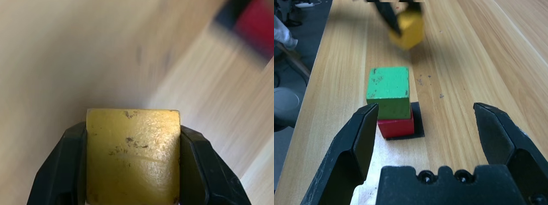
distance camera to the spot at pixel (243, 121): 17 cm.
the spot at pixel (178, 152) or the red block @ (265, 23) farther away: The red block @ (265, 23).
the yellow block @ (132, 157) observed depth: 10 cm.
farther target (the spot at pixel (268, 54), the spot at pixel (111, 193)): The spot at pixel (268, 54).
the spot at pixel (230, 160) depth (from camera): 16 cm.
